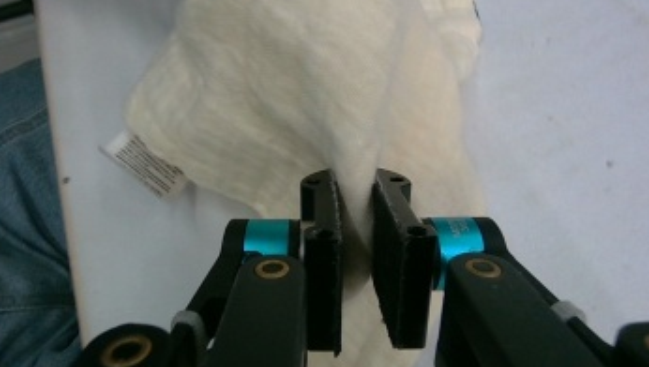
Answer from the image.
(1) Work out how far the cloth located at <287, 68> is from the camera's viewpoint. Answer in meters. Just the number.
Solution: 0.121
(2) What's the distance to the surface at <128, 118> from the camera position? Answer in meters. Just the number.
Solution: 0.172
(3) How far into the scene is the small printed label located at <141, 165>, counting from the camera? Answer in meters. Just the number.
Solution: 0.169
(4) For this image, determine the depth of the surface at <98, 317>. Answer in meters. Just the number.
Solution: 0.140
(5) Please give distance of the cloth located at <287, 68> from the small printed label located at <141, 165>. Answer in meters. Just the number.
Solution: 0.086
(6) How far into the scene is the surface at <299, 10>, counting from the camera? Answer in meters. Just the number.
Solution: 0.113
(7) Next: depth of the surface at <134, 109> minus depth of the surface at <415, 68>. Answer in meters. Just the number.
Solution: 0.023
